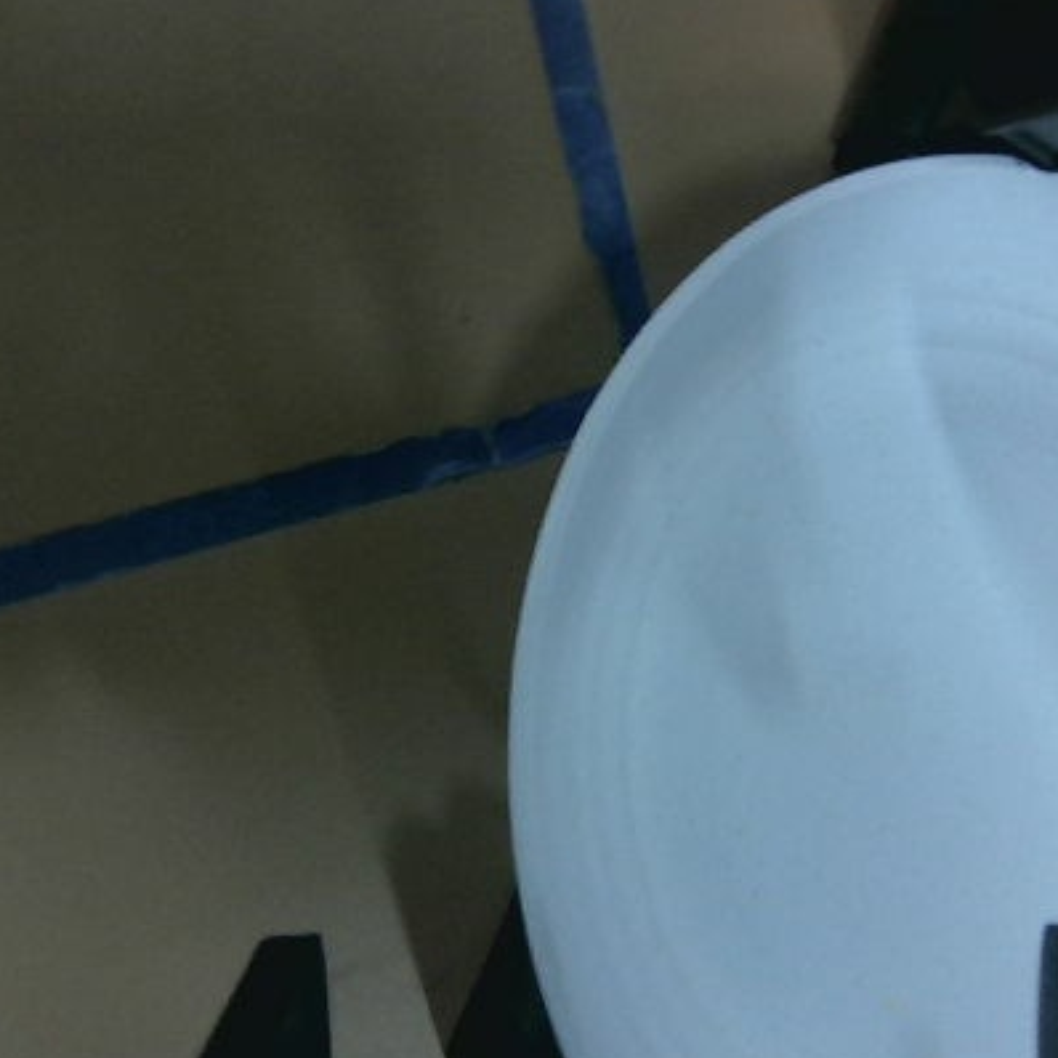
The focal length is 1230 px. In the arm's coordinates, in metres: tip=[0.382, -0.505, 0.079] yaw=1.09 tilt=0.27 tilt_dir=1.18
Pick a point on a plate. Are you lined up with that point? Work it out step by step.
Plate: pixel (976, 594)
Spot straight below the gripper: (595, 866)
Offset right in the image ≈ 0.080 m
Offset up in the image ≈ 0.037 m
Image right, in the arm's axes = (cos(yaw), sin(yaw)) = (cos(1.09), sin(1.09)) = (0.462, 0.887)
Image up, in the arm's axes = (-sin(yaw), cos(yaw)) = (-0.887, 0.462)
Move = offset right × image right + offset up × image up = 0.080 × (0.462, 0.887) + 0.037 × (-0.887, 0.462) = (0.004, 0.088) m
Goal = tip + move = (0.382, -0.505) + (0.004, 0.088) = (0.386, -0.417) m
Distance to move = √(0.004² + 0.088²) = 0.088 m
Lined up (within 0.02 m)? 0.088 ≥ 0.02, so no
